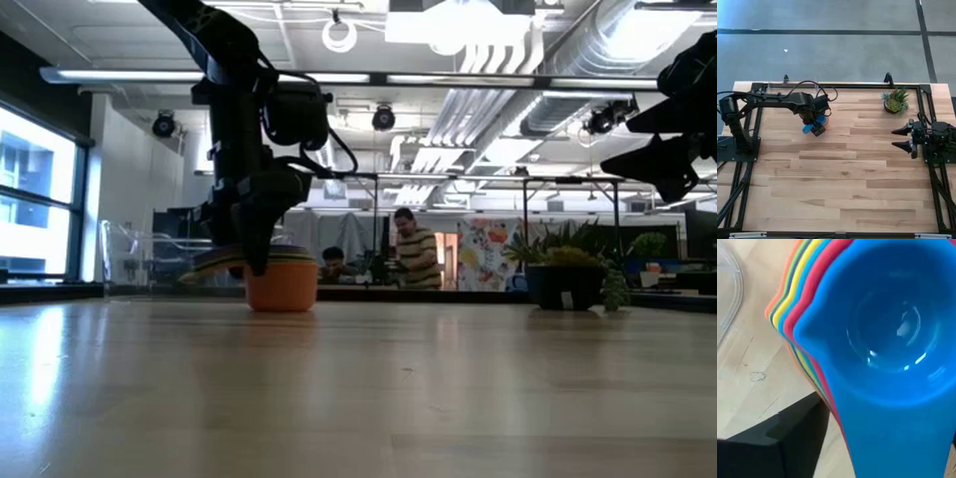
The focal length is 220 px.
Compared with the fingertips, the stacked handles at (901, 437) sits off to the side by 0.002 m right.
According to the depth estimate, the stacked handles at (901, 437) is 0.079 m from the camera.
